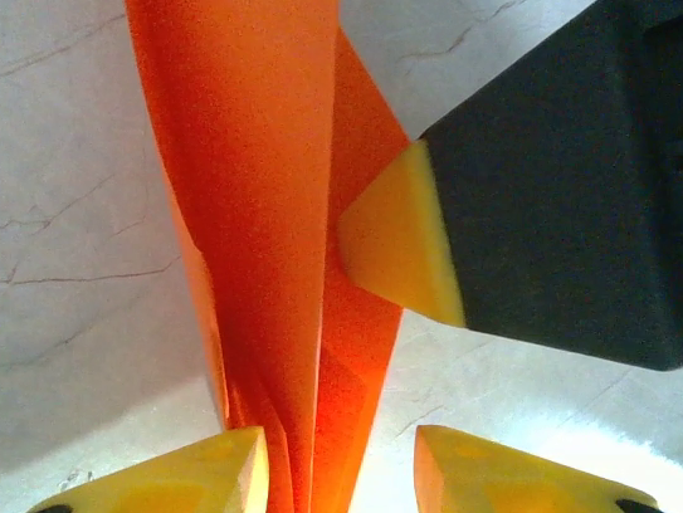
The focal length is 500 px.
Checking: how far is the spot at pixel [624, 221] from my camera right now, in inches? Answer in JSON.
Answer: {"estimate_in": 3.0}
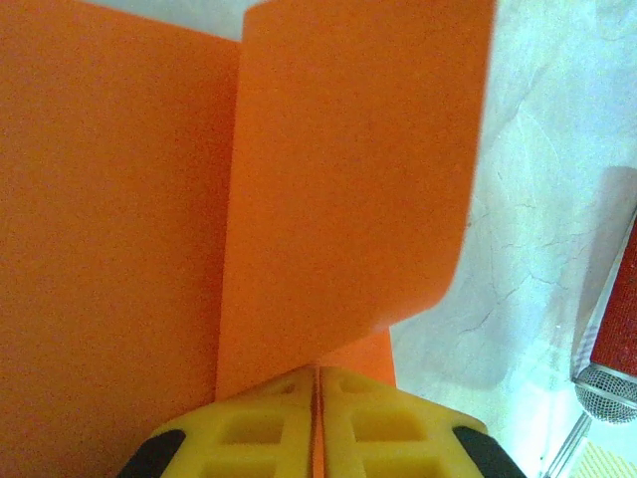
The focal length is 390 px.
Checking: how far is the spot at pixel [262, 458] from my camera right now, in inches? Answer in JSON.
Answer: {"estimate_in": 2.3}
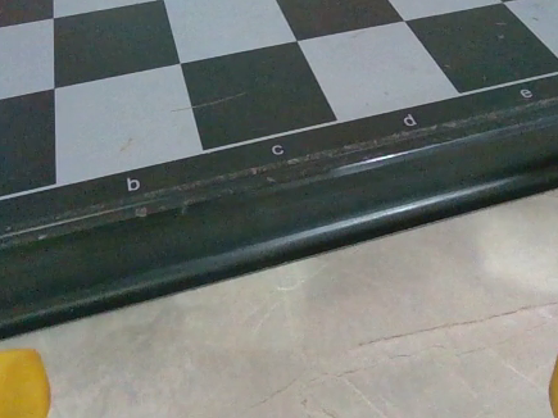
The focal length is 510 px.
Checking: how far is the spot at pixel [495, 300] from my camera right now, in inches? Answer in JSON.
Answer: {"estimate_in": 6.2}
